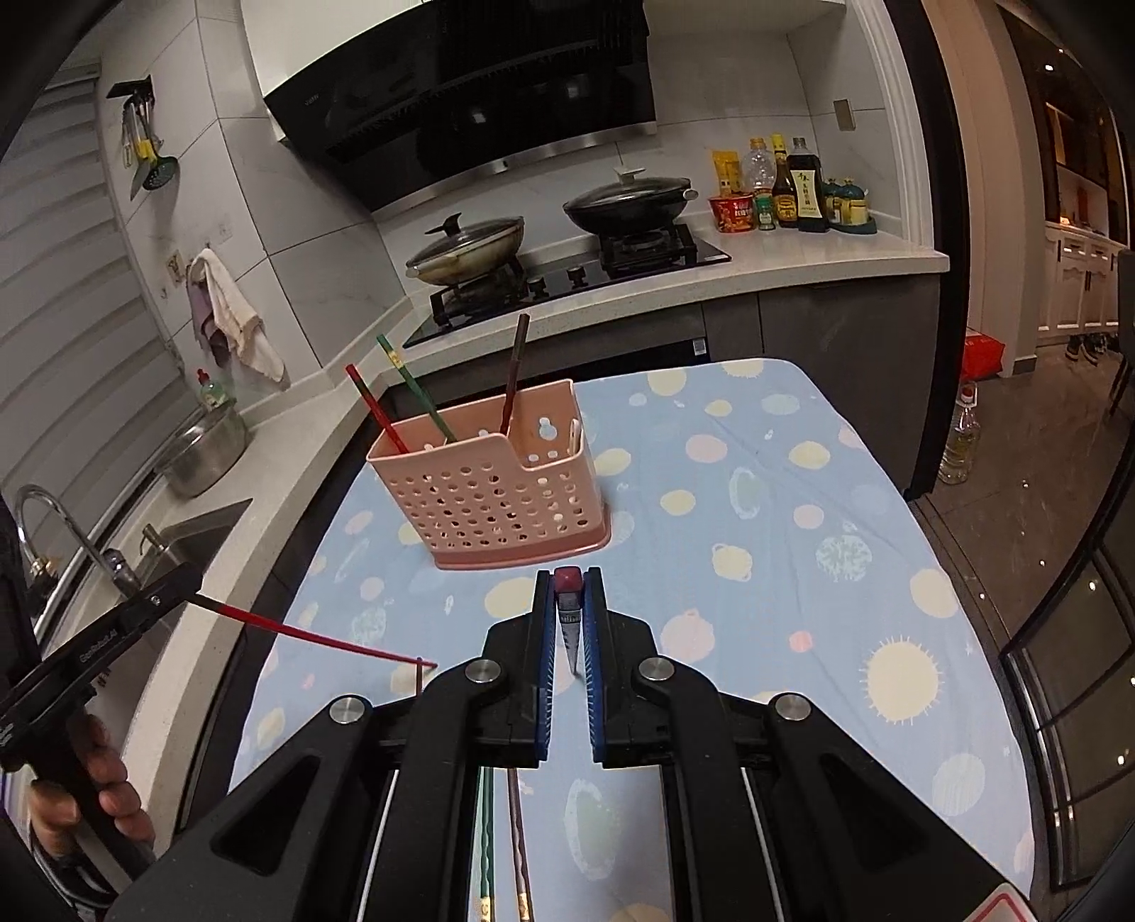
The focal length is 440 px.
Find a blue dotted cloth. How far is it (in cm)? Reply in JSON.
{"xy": [774, 562], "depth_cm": 33.2}
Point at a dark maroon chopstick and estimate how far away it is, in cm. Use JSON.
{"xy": [522, 325], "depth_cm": 33.9}
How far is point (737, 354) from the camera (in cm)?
84.0
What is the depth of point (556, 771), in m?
0.25
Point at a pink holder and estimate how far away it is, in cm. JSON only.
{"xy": [490, 501], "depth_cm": 36.6}
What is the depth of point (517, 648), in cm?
8.6
